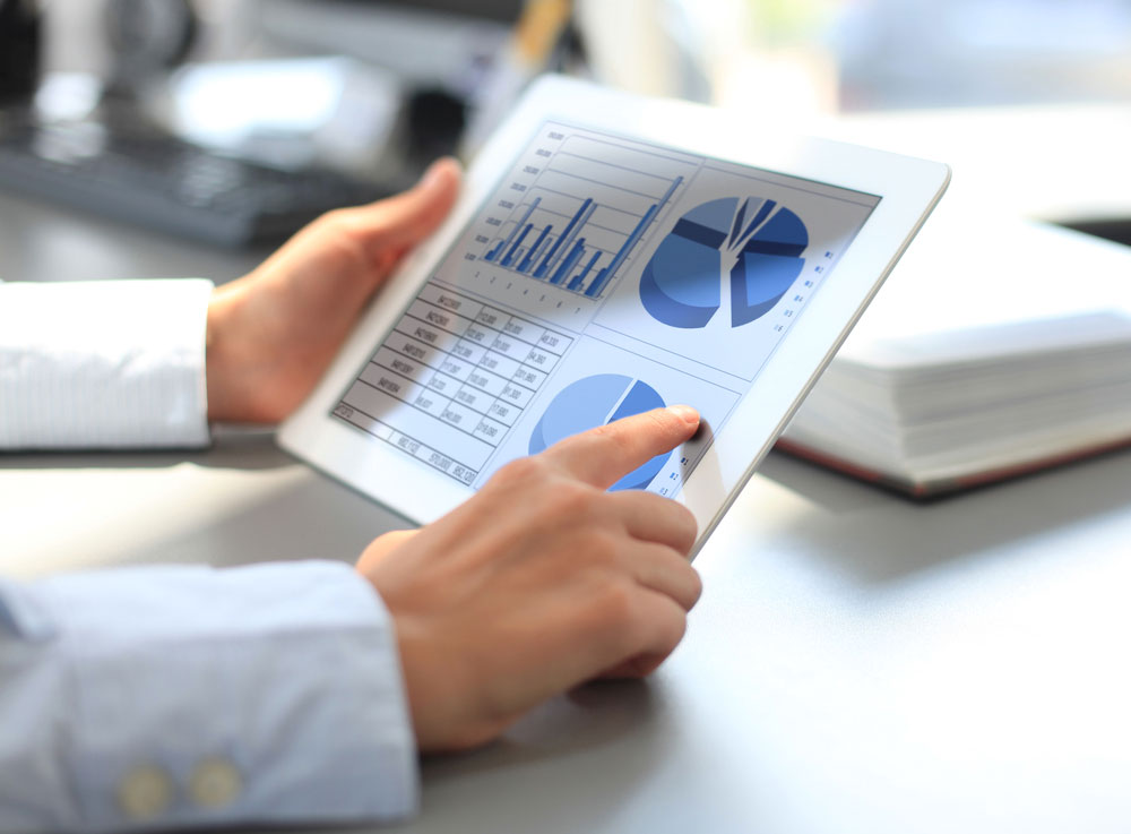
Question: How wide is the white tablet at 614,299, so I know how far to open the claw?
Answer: 169 mm

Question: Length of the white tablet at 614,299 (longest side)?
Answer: 255 mm

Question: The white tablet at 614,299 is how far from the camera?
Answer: 592 mm

